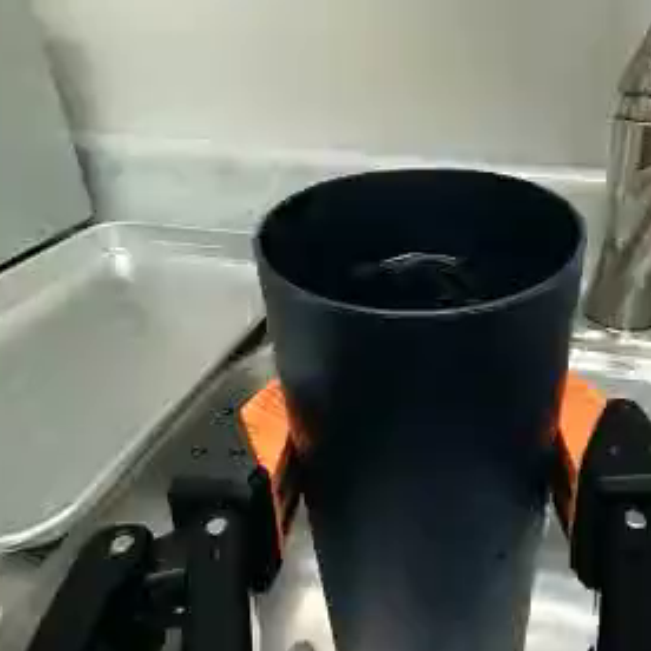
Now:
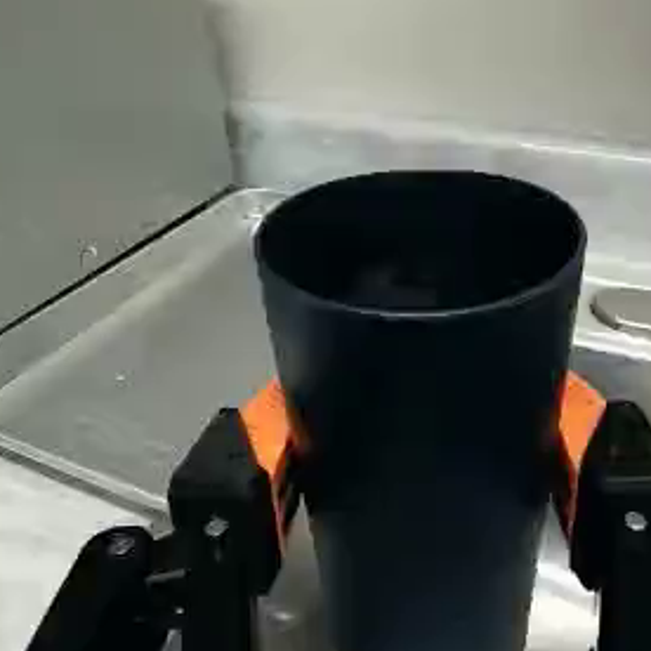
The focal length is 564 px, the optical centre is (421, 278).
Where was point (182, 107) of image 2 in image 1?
[23, 140]
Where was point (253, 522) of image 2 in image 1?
on the gripper
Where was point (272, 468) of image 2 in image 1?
on the gripper
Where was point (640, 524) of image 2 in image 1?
on the gripper
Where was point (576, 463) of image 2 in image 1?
on the gripper
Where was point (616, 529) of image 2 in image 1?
on the gripper
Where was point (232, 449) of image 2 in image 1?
on the gripper
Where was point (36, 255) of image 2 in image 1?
out of view
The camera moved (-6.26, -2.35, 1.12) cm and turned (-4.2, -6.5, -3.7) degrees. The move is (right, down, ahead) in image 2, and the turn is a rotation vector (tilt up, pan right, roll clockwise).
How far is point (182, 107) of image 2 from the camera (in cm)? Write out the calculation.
In image 1: (23, 140)
Lens distortion: small
Corrected for the turn = (23, 140) rotated by (4.2, 6.5, 3.7) degrees = (115, 84)
Parallax in x = 115 - 182 = -67 px
Pixels from centre = 115 - 421 = -306 px
Depth = (focal length * move right - pixels from centre * move ahead) / parallax = (564 * (-6.26) - (-306) * 1.12) / (-67) = (-3530.64 - (-342.72)) / (-67) = -3187.92 / (-67) = 47.6 cm
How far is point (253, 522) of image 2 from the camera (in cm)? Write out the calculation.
In image 1: it moves with the camera, so can't triangulate
Estimated depth ≈ 12.3 cm
